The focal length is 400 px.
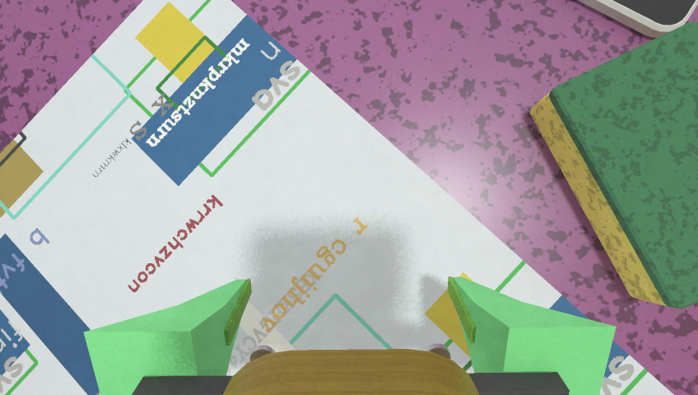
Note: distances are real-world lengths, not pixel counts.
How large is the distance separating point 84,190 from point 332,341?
0.449ft

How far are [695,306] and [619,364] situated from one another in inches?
1.50

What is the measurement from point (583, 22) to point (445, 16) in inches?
2.34

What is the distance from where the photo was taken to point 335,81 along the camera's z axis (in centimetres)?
18.3

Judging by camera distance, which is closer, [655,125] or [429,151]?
[655,125]

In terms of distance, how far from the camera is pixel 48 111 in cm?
19.6

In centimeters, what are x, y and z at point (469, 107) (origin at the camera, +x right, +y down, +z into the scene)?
(5.3, -4.0, 17.6)

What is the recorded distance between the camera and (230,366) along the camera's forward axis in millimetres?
176

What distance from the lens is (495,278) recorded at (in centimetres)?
16.8

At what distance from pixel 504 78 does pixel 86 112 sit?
0.20m

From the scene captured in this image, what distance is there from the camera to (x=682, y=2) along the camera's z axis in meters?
0.16

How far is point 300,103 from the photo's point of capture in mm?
184

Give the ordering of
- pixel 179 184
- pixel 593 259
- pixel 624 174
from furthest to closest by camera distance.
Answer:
pixel 179 184
pixel 593 259
pixel 624 174

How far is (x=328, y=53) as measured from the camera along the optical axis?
7.27 inches

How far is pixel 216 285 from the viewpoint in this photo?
0.589 feet

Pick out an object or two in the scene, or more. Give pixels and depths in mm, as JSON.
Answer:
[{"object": "sponge", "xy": [636, 160], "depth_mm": 141}]

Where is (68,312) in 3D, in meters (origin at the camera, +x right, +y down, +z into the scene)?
(-0.130, 0.053, 0.185)

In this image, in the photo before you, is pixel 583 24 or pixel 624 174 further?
pixel 583 24
